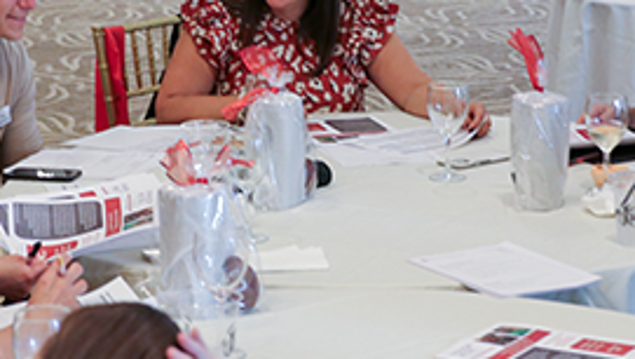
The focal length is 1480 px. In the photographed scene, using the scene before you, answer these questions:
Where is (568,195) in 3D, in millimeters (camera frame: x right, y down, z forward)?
(504, 33, 2983)

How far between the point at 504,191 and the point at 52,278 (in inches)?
44.0

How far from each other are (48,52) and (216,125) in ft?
14.0

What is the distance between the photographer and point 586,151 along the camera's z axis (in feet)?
10.7

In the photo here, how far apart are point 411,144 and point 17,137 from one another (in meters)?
1.04

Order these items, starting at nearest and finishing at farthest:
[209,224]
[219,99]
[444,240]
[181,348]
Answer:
[181,348]
[209,224]
[444,240]
[219,99]

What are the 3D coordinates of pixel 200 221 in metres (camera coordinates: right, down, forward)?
(-0.18, 0.06, 2.28)

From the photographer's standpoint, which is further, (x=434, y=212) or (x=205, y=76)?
(x=205, y=76)

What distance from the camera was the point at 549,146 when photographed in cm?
283

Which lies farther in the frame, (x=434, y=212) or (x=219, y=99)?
(x=219, y=99)

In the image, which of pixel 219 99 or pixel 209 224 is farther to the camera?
pixel 219 99

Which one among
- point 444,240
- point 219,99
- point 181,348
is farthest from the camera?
point 219,99

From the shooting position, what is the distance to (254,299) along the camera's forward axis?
2382 mm

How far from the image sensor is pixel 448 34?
7.72 m

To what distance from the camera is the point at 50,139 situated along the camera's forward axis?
19.4 ft

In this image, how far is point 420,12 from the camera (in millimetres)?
8219

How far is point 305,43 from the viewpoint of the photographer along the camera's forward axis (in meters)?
3.89

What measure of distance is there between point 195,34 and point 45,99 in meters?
2.89

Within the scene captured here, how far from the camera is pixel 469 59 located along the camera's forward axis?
716cm

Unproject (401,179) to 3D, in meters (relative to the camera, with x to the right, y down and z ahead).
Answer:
(0.18, 0.00, 3.13)

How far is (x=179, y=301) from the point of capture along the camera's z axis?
2174mm

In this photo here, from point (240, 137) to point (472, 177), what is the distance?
1.68 ft

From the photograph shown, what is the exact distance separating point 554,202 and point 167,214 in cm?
90
